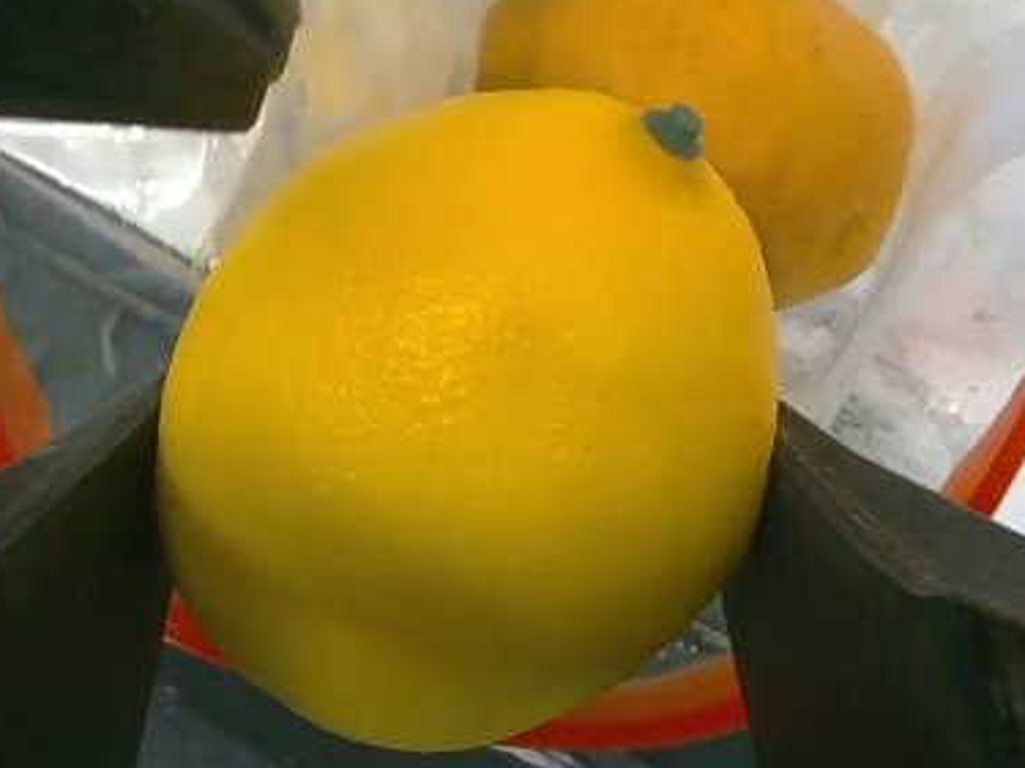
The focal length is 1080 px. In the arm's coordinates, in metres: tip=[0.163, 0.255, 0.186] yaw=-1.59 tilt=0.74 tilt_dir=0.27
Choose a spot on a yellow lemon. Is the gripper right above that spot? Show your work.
Yellow lemon: at (471, 386)
Spot straight below the gripper: (450, 396)
Error right in the picture ≈ 0.016 m
Error up in the picture ≈ 0.016 m
Picture right, in the arm's axes = (cos(yaw), sin(yaw)) = (cos(-1.59), sin(-1.59)) = (-0.019, -1.000)
Picture up, in the arm's axes = (-sin(yaw), cos(yaw)) = (1.000, -0.019)
Move = error right · picture right + error up · picture up = 0.016 · (-0.019, -1.000) + 0.016 · (1.000, -0.019) = (0.016, -0.016) m
Target = tip + move = (0.163, 0.255) + (0.016, -0.016) = (0.179, 0.239) m
Length of the move = √(0.016² + (-0.016)²) = 0.023 m
Lined up (within 0.02 m)? 0.023 ≥ 0.02, so no
